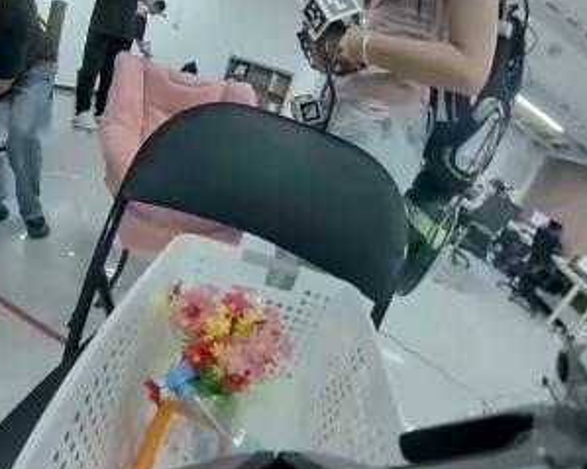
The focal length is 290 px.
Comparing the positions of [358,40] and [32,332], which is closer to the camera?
[358,40]

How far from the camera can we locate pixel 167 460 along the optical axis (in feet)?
0.711

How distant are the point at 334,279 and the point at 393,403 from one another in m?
0.194

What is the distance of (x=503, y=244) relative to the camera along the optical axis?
4.714 metres

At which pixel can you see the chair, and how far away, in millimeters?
(293, 189), 434 millimeters

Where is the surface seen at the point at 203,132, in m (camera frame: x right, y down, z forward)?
(-0.131, -0.155, 0.434)

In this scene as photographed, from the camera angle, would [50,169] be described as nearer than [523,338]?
Yes

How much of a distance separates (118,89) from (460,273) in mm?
3567

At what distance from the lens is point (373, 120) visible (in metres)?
0.575

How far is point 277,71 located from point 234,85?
271.2 centimetres

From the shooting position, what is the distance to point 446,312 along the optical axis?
2071mm

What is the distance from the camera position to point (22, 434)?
0.224 m

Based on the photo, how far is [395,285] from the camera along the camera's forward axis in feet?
1.346

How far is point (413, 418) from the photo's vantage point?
100.2 centimetres

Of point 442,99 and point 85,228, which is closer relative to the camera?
point 442,99

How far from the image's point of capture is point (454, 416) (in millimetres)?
1092

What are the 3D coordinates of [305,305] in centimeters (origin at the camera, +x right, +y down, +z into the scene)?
(1.7, 9.8, 40.4)

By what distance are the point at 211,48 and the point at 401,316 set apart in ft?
13.084
